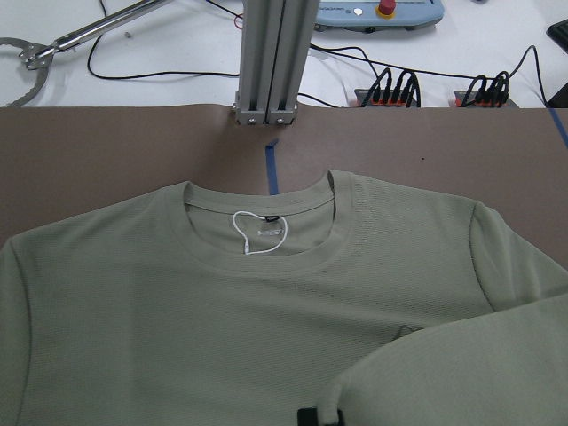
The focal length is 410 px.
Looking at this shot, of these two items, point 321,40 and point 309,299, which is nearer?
point 309,299

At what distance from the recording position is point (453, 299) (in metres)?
0.414

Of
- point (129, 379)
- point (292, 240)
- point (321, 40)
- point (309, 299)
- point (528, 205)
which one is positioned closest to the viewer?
point (129, 379)

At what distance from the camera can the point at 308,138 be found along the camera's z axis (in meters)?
0.481

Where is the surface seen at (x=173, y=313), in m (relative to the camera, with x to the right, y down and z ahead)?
(-0.100, 0.092, 0.368)

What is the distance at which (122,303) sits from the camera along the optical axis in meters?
0.366

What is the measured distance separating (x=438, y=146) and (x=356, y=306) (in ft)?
0.773

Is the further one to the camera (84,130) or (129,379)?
(84,130)

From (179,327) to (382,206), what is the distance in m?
0.244

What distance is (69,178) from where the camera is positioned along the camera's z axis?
0.415 m

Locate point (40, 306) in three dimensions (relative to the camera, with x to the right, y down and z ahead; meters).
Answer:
(-0.212, 0.082, 0.355)

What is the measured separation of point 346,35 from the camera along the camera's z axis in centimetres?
72.6

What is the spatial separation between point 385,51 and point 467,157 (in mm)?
312

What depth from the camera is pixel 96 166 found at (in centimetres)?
42.5

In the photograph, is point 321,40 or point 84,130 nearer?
point 84,130

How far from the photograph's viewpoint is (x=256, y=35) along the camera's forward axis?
37.1 centimetres

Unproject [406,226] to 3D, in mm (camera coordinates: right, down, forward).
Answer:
(131, 16, 445)

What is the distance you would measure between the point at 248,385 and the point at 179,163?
0.235m

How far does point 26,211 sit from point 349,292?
0.321 meters

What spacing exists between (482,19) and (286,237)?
0.682 metres

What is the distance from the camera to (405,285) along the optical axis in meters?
0.414

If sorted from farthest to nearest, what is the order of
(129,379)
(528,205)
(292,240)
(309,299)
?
(528,205) > (292,240) > (309,299) > (129,379)

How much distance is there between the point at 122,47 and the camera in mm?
643
